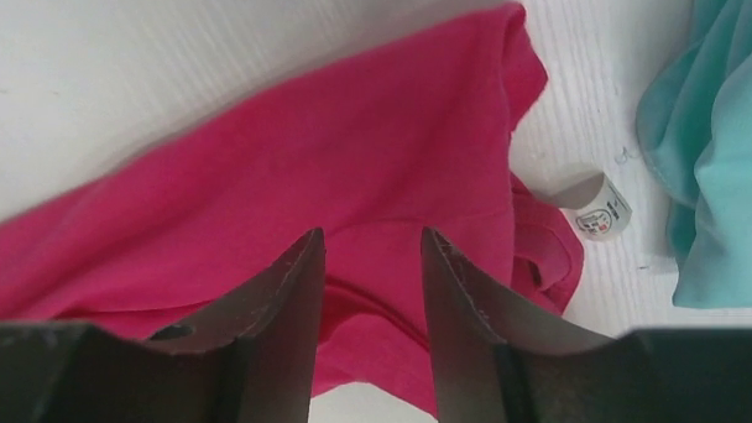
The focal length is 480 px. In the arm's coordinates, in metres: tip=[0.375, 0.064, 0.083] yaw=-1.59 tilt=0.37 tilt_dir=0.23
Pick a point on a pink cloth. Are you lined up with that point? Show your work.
Pink cloth: at (381, 145)
Going straight down, the gripper lands at: (382, 183)
Gap right in the picture ≈ 0.000 m
Gap up in the picture ≈ 0.015 m
Picture right, in the arm's axes = (cos(yaw), sin(yaw)) = (cos(-1.59), sin(-1.59)) = (-0.019, -1.000)
Picture up, in the arm's axes = (-sin(yaw), cos(yaw)) = (1.000, -0.019)
Move = gap right × picture right + gap up × picture up = 0.000 × (-0.019, -1.000) + 0.015 × (1.000, -0.019) = (0.015, 0.000) m
Target = tip + move = (0.375, 0.064) + (0.015, 0.000) = (0.390, 0.064) m
Length of the move = √(0.015² + 0.000²) = 0.015 m
Lined up (within 0.02 m)? 0.015 < 0.02, so yes
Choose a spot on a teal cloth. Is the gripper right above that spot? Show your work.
Teal cloth: at (711, 165)
Going straight down, the gripper lands at: (382, 183)
Gap right in the picture ≈ 0.107 m
Gap up in the picture ≈ 0.019 m
Picture right, in the arm's axes = (cos(yaw), sin(yaw)) = (cos(-1.59), sin(-1.59)) = (-0.019, -1.000)
Picture up, in the arm's axes = (-sin(yaw), cos(yaw)) = (1.000, -0.019)
Move = gap right × picture right + gap up × picture up = 0.107 × (-0.019, -1.000) + 0.019 × (1.000, -0.019) = (0.017, -0.107) m
Target = tip + move = (0.375, 0.064) + (0.017, -0.107) = (0.392, -0.043) m
Length of the move = √(0.017² + (-0.107)²) = 0.108 m
Lined up (within 0.02 m)? 0.108 ≥ 0.02, so no
